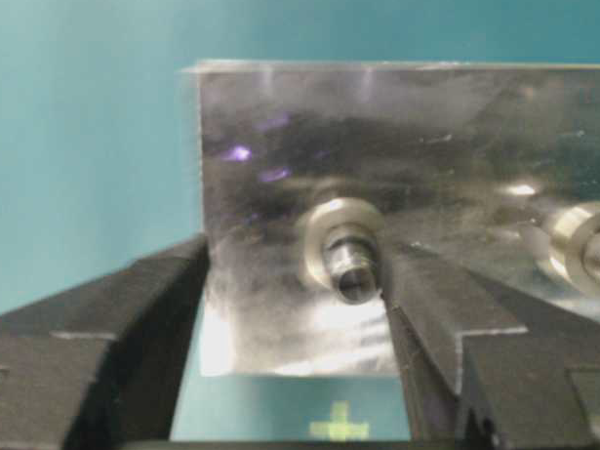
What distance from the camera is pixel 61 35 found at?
20.4 cm

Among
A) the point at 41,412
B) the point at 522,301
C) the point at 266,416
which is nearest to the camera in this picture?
the point at 41,412

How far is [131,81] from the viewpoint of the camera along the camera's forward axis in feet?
0.680

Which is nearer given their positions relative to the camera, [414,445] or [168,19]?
[414,445]

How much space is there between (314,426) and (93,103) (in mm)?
140

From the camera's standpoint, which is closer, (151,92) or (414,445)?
(414,445)

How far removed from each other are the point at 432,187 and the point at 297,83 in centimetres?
5.1

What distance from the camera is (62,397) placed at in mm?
78

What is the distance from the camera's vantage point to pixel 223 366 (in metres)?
0.206

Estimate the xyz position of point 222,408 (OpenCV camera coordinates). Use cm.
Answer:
(-2.9, 6.9, 23.7)

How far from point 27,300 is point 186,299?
12.0cm

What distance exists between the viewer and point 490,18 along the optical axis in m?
0.202

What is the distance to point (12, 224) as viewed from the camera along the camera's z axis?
8.63 inches

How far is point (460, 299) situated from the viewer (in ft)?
0.343

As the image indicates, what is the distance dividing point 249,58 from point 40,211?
0.089 metres

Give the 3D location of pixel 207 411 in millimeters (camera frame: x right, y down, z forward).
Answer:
(-35, 70, 237)

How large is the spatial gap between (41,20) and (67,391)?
0.161 metres

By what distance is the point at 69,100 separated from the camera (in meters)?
0.209

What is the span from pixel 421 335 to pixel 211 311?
10.4cm

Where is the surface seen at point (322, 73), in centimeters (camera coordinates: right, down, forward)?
(0.6, -4.3, 18.3)

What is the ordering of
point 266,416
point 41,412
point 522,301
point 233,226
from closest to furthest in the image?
point 41,412, point 522,301, point 233,226, point 266,416

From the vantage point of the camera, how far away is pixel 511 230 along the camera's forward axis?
0.635ft

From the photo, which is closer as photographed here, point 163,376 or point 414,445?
point 414,445
